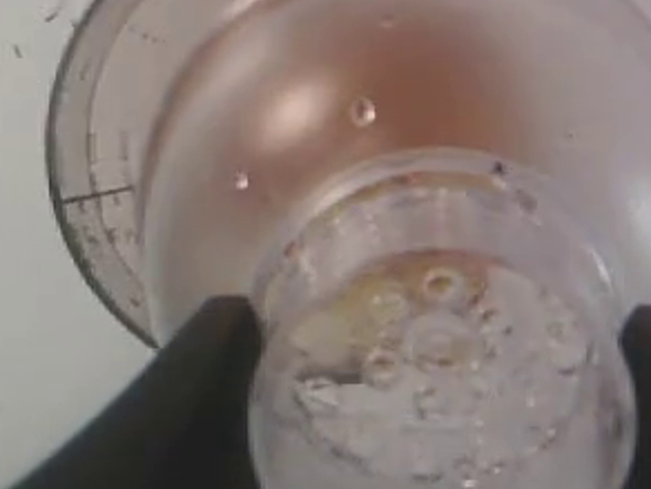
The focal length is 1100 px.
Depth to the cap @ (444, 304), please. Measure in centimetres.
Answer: 10.7 centimeters
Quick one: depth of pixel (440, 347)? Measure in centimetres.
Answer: 10.6 centimeters
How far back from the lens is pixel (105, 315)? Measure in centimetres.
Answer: 34.6 centimeters
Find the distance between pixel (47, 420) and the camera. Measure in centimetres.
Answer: 35.3 centimeters
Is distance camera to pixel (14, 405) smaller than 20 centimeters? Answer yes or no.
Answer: no
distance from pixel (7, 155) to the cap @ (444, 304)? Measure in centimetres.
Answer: 26.7 centimeters
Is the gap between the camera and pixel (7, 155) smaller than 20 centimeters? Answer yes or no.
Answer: no
